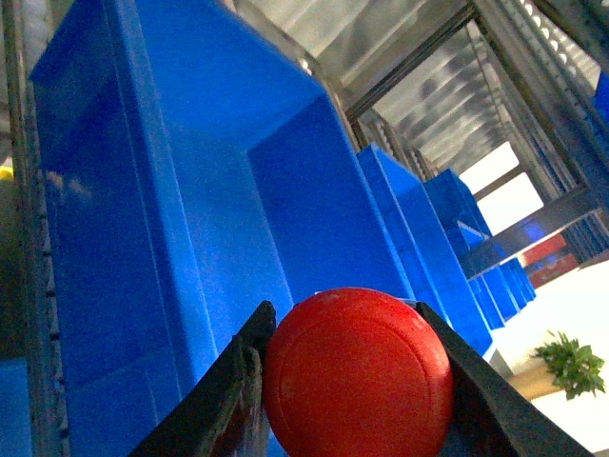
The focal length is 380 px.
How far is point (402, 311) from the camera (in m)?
0.075
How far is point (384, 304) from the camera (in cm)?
7.5
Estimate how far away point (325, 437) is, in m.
0.069
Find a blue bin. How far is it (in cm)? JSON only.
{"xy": [207, 192], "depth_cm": 50.2}
